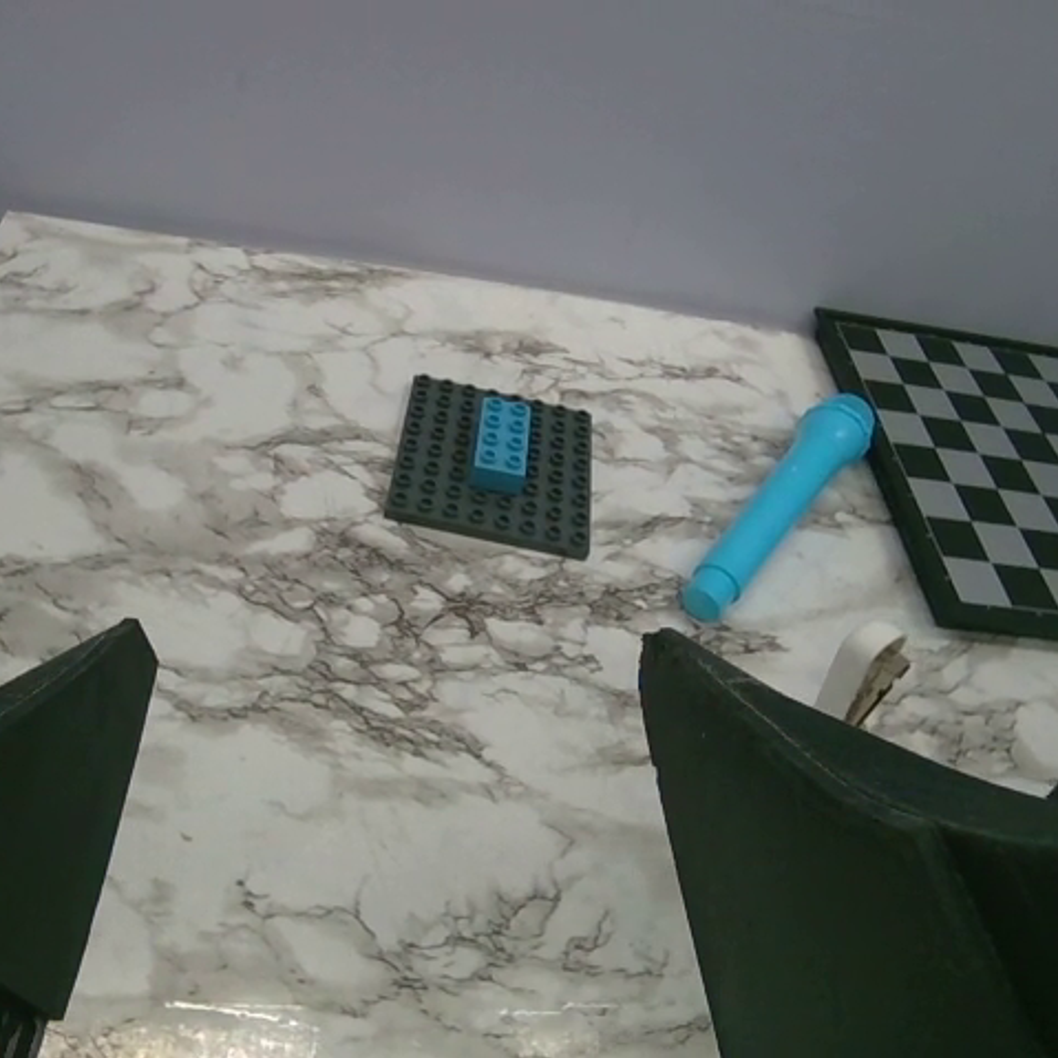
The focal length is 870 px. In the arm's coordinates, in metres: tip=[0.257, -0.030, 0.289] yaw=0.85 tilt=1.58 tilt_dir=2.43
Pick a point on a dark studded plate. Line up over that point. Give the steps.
Dark studded plate: at (429, 495)
Going straight down, the gripper lands at: (295, 1012)
Gap right in the picture ≈ 0.052 m
Gap up in the picture ≈ 0.286 m
Picture right, in the arm's axes = (cos(yaw), sin(yaw)) = (cos(0.85), sin(0.85)) = (0.660, 0.751)
Picture up, in the arm's axes = (-sin(yaw), cos(yaw)) = (-0.751, 0.660)
Move = gap right × picture right + gap up × picture up = 0.052 × (0.660, 0.751) + 0.286 × (-0.751, 0.660) = (-0.180, 0.228) m
New position = tip + move = (0.257, -0.030) + (-0.180, 0.228) = (0.077, 0.198) m
Length of the move = √((-0.180)² + 0.228²) = 0.290 m
Lined up before moving (within 0.02 m)? 0.290 ≥ 0.02, so no
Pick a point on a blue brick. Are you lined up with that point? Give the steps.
Blue brick: at (502, 436)
Going straight down, the gripper lands at: (295, 1012)
Gap right in the picture ≈ 0.095 m
Gap up in the picture ≈ 0.323 m
Picture right, in the arm's axes = (cos(yaw), sin(yaw)) = (cos(0.85), sin(0.85)) = (0.660, 0.751)
Picture up, in the arm's axes = (-sin(yaw), cos(yaw)) = (-0.751, 0.660)
Move = gap right × picture right + gap up × picture up = 0.095 × (0.660, 0.751) + 0.323 × (-0.751, 0.660) = (-0.180, 0.285) m
New position = tip + move = (0.257, -0.030) + (-0.180, 0.285) = (0.077, 0.255) m
Length of the move = √((-0.180)² + 0.285²) = 0.337 m
Lined up (within 0.02 m)? 0.337 ≥ 0.02, so no
